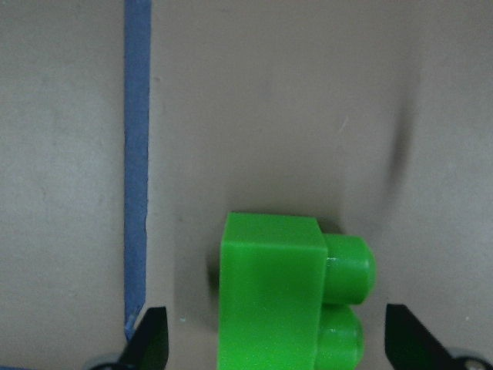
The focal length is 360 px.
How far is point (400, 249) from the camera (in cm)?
15.6
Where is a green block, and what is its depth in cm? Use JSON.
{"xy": [280, 264], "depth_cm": 12.5}
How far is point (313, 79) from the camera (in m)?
0.14
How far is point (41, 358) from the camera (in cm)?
18.0
